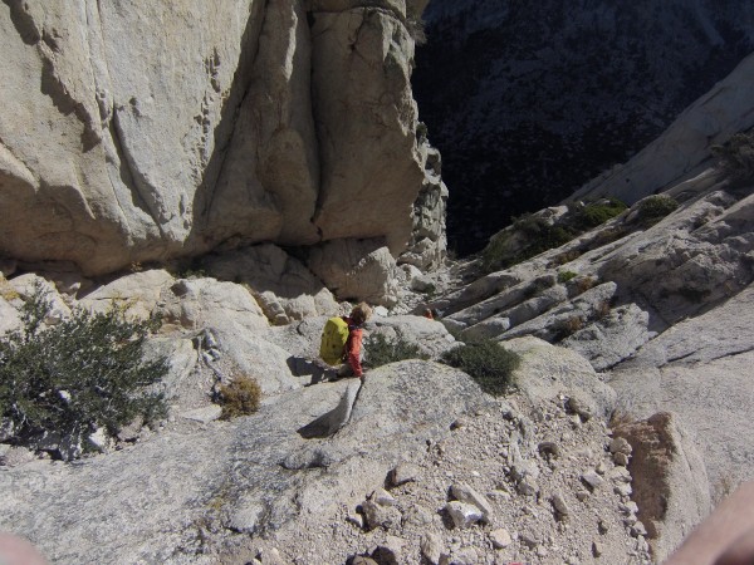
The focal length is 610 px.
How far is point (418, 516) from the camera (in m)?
5.586
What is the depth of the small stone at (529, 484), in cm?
621.9
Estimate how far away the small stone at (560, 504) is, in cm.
614.5
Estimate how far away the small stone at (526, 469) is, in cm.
643.0
